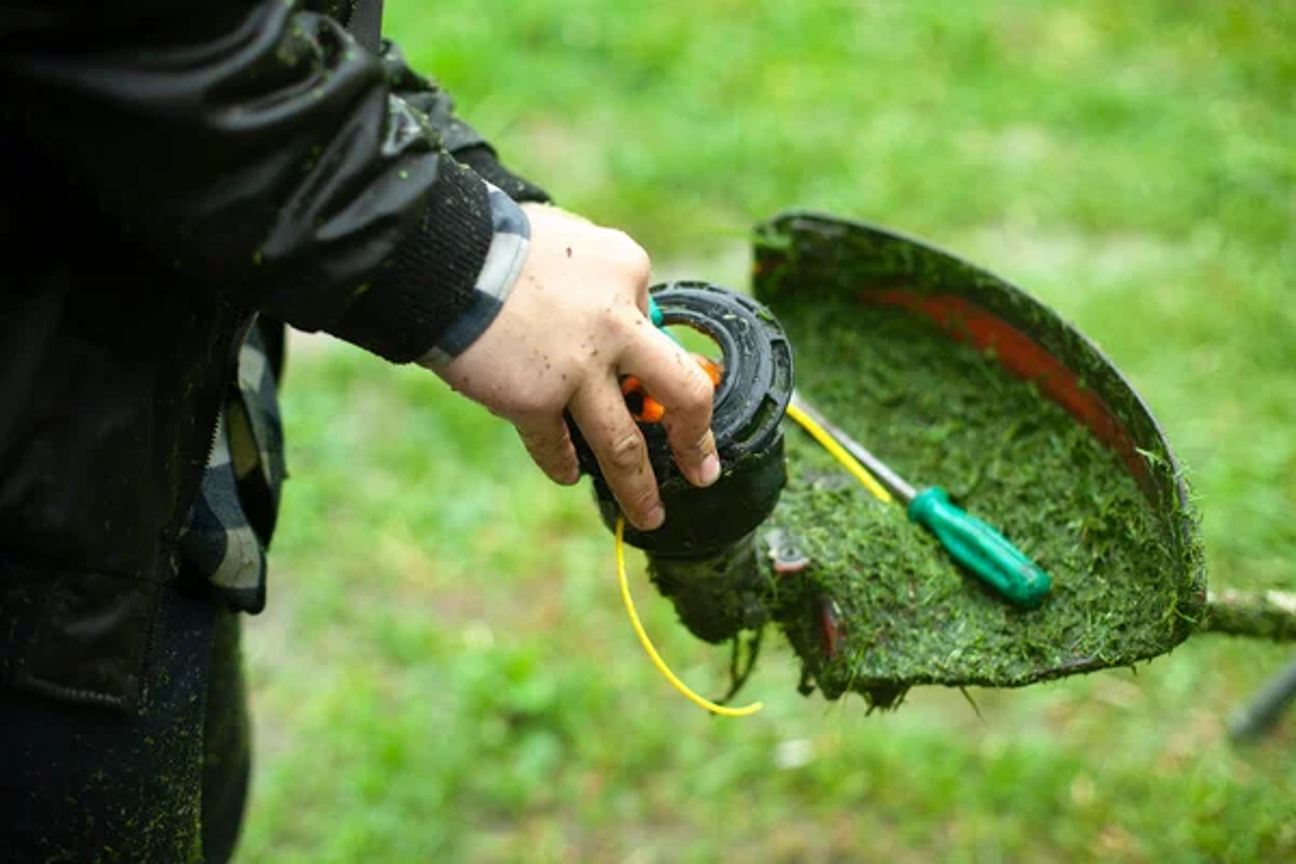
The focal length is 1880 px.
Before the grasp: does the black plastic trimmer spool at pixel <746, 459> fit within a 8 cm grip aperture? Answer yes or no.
No.
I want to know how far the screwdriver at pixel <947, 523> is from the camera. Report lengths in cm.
About 98.0 cm.
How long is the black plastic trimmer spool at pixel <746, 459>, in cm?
About 16.2 cm.
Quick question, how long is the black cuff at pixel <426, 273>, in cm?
About 8.3 cm.
